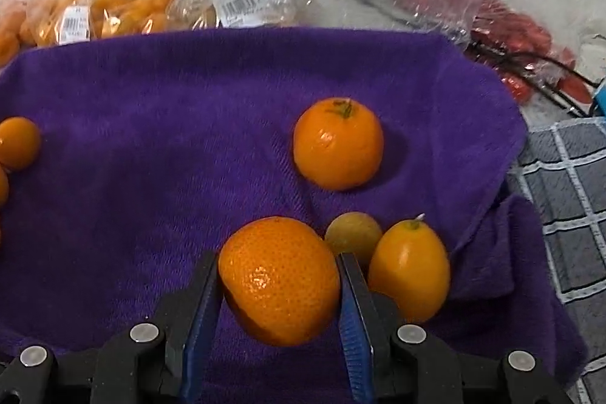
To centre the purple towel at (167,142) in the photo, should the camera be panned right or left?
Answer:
Left
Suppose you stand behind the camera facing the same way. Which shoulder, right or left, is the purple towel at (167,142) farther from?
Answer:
Right
